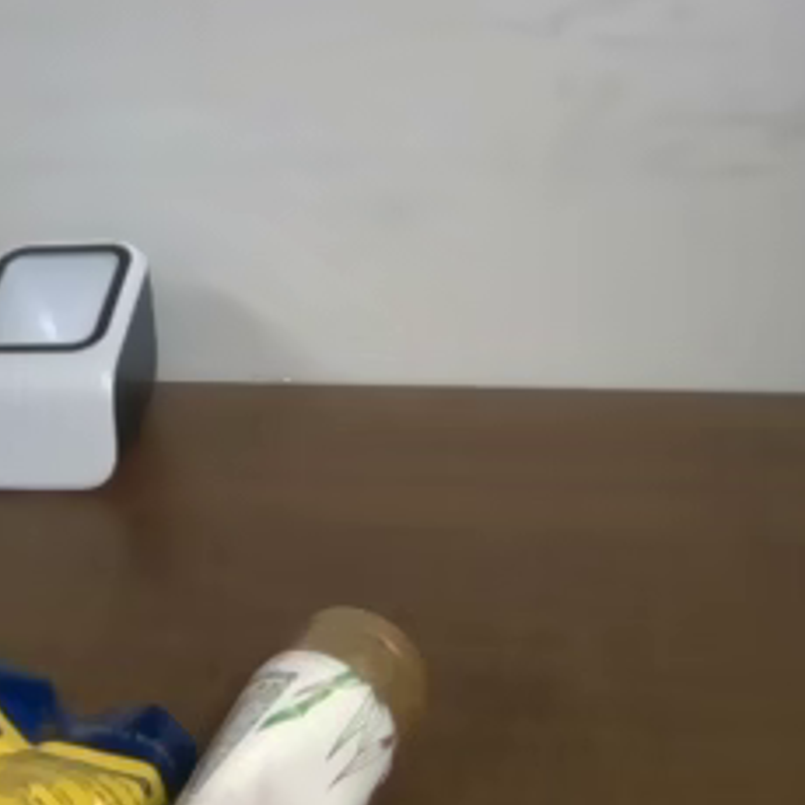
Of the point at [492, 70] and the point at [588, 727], the point at [588, 727] is lower.
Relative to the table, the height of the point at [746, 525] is zero centimetres.
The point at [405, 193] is eleven centimetres above the table.
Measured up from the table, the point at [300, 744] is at five centimetres.
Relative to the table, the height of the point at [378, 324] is four centimetres.
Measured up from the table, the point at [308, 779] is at four centimetres.
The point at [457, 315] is four centimetres above the table.
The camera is twenty-five centimetres above the table.
